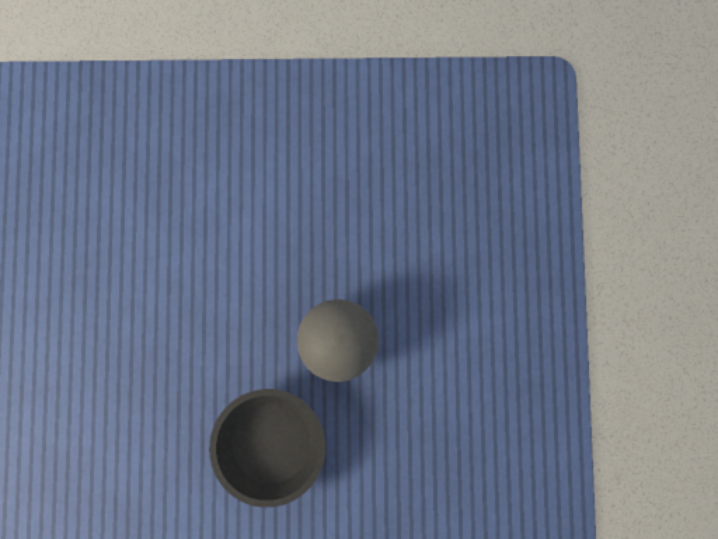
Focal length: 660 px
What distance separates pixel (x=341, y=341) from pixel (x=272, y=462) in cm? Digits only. 11
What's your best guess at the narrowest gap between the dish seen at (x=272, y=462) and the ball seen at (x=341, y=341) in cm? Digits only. 2
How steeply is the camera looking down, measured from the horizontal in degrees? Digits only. 84
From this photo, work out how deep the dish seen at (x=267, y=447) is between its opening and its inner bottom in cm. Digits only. 2
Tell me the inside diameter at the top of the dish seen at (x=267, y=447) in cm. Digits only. 7
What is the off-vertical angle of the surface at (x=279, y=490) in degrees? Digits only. 22
